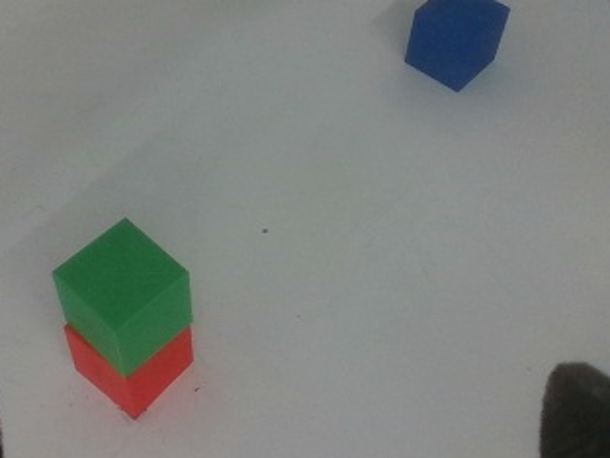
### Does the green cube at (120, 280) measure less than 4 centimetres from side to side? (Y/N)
N.

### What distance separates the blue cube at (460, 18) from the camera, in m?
Estimated at 0.63 metres.

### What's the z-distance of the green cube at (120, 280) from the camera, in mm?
446 millimetres, roughly.

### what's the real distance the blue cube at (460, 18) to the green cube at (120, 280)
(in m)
I'd say 0.33 metres.

